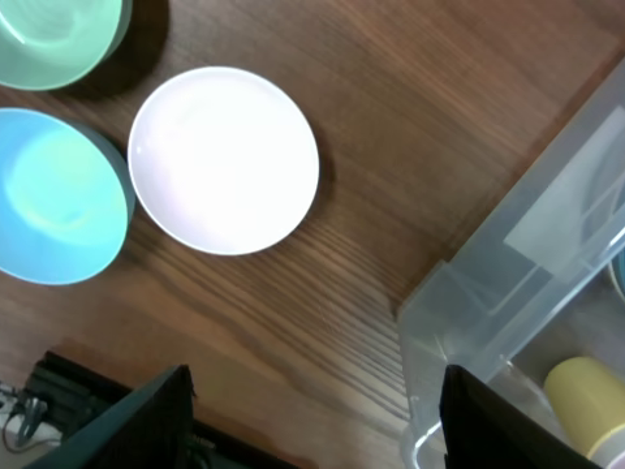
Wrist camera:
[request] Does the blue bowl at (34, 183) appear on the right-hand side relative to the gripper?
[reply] no
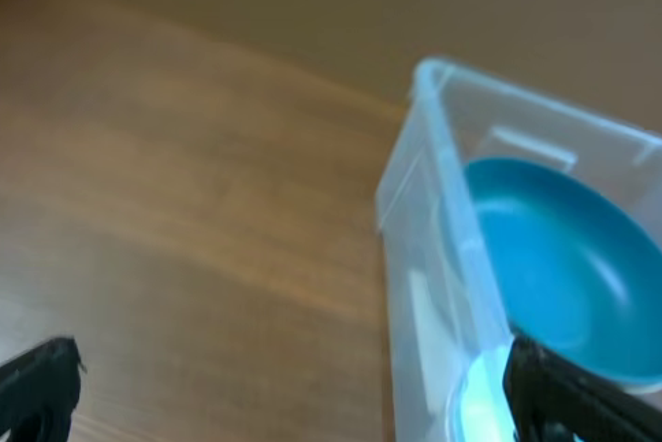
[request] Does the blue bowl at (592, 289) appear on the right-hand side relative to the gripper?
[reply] yes
